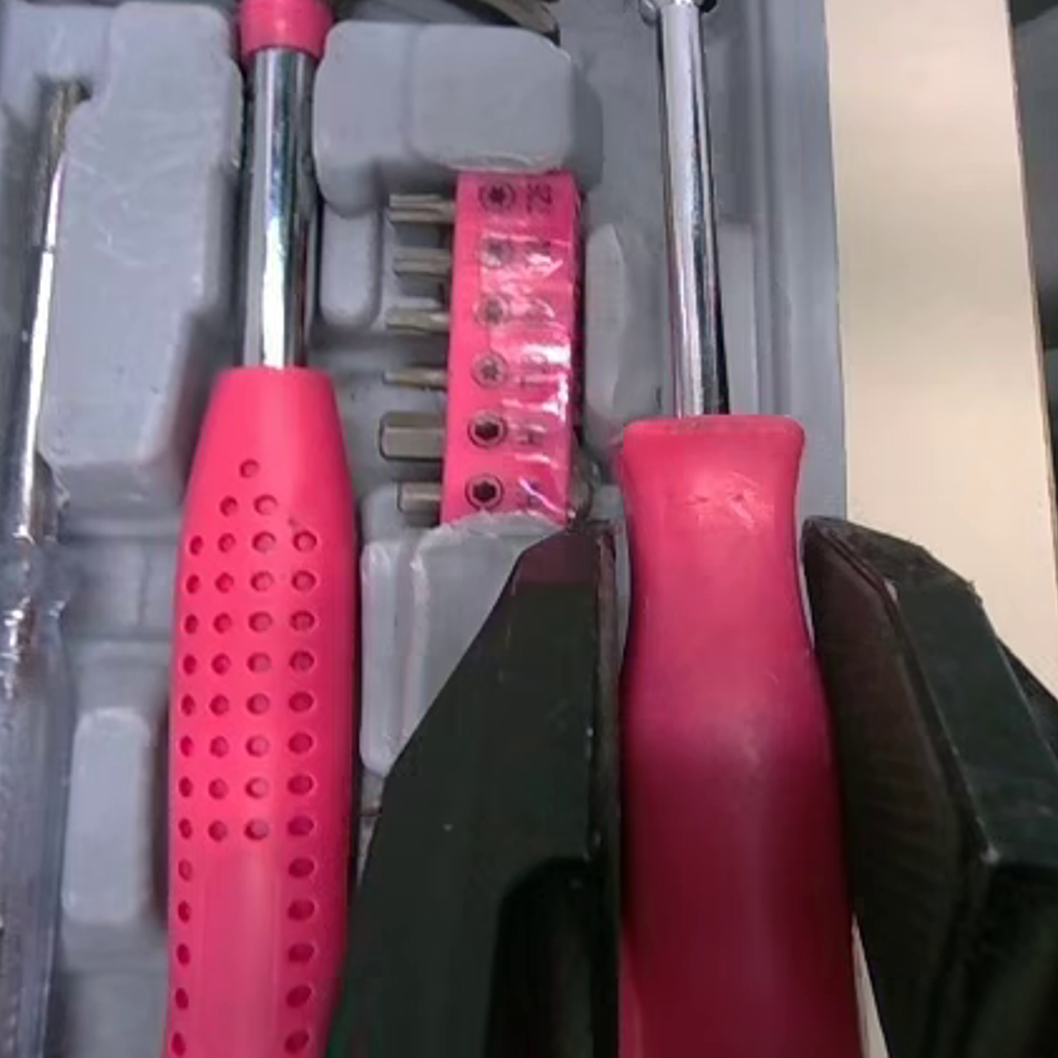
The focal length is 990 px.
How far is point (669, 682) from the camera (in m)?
0.082
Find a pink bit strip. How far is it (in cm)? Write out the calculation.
Pixel: (493, 353)
Edges: (506, 512), (524, 173)
Size in pixels = sqrt((524 - 506)^2 + (512 - 173)^2) = 339 px
True size: about 4.4 cm
Distance = focal length * true size / size in pixels = 990 * 4.4 / 339 = 12.8 cm
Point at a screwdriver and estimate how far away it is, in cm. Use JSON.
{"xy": [707, 458], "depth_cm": 9.0}
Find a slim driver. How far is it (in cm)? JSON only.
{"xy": [8, 682], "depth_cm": 11.6}
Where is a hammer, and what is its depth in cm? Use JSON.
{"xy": [270, 609], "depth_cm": 11.5}
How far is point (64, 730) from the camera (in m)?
0.117
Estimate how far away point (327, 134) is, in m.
0.127
